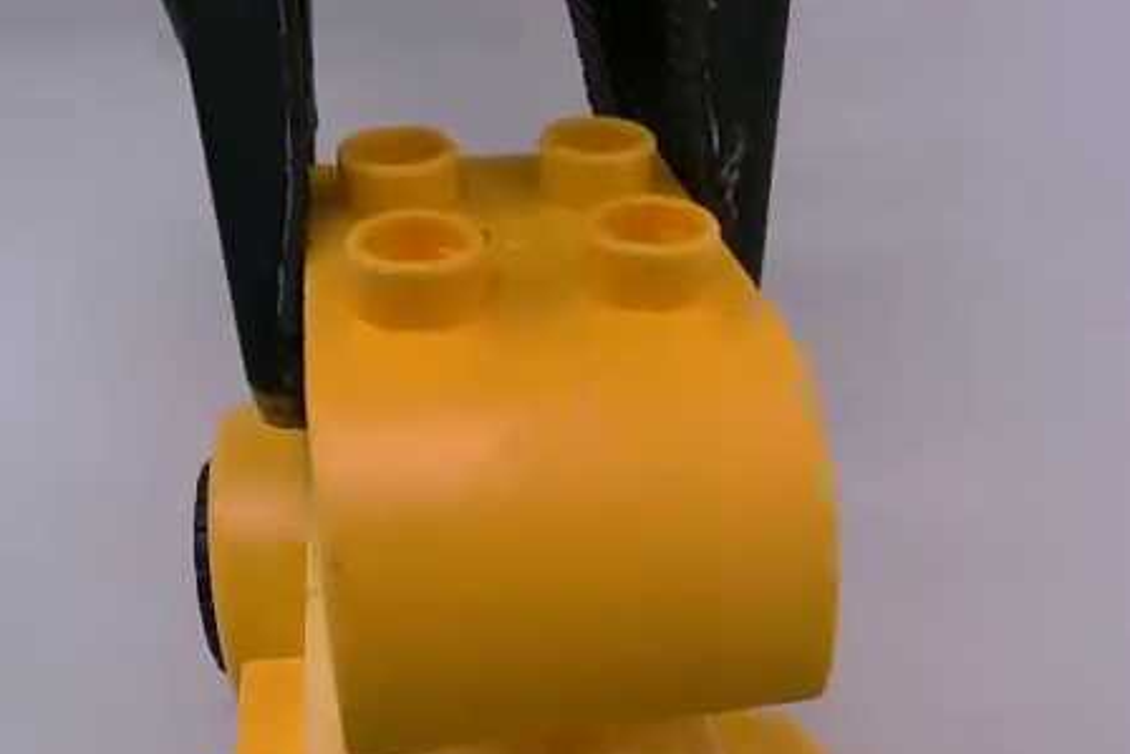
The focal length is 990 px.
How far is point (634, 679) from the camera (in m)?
0.067
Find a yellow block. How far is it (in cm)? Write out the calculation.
Pixel: (573, 508)
Opposite edges: (312, 453), (810, 387)
Size in pixels = √((810 - 312)² + (453 - 387)²) = 502 px
Actual size ≈ 3.3 cm
Distance = focal length · actual size / size in pixels = 990 · 3.3 / 502 = 6.5 cm
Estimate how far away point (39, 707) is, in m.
0.123
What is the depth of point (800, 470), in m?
0.065
